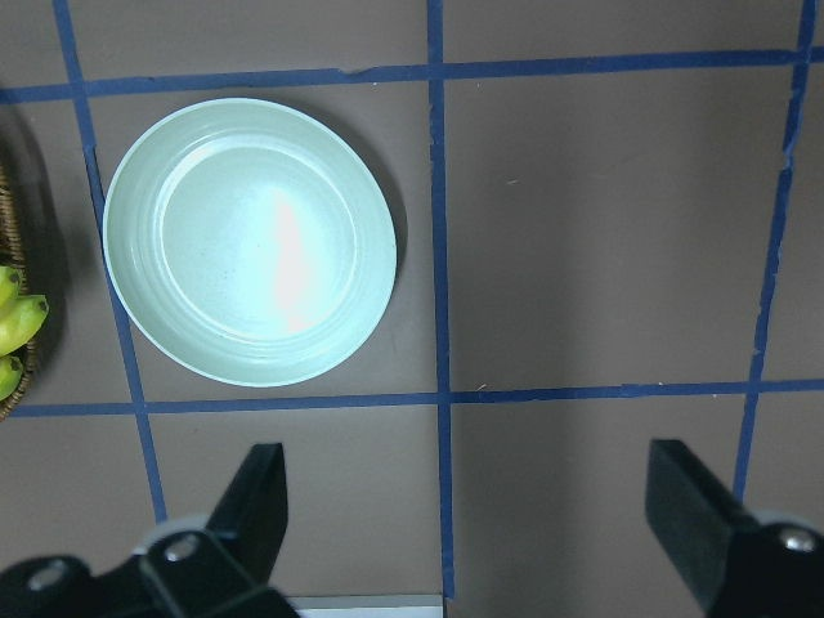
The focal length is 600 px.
Operator: Need depth of the plate from the camera. (Unit: inches) Number only.
Robot: 16.8
Operator: Quick one: is the plate under 10 inches wide?
Robot: Yes.
